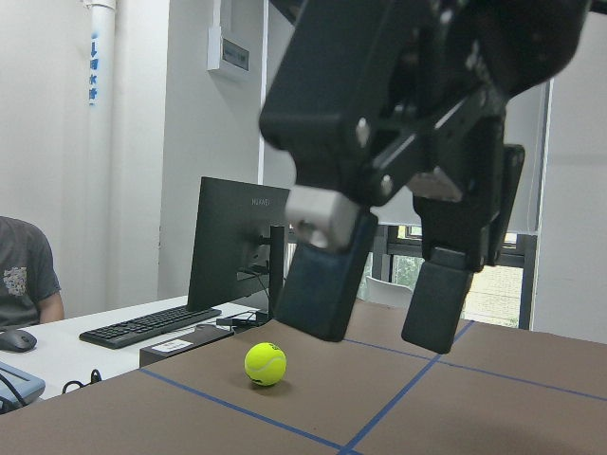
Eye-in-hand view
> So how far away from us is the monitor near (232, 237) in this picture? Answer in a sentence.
As far as I can tell, the monitor near (232, 237) is 1.14 meters from the camera.
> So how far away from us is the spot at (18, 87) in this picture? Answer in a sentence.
As far as I can tell, the spot at (18, 87) is 2.32 meters from the camera.
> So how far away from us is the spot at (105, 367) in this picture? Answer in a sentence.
As far as I can tell, the spot at (105, 367) is 1.01 meters from the camera.
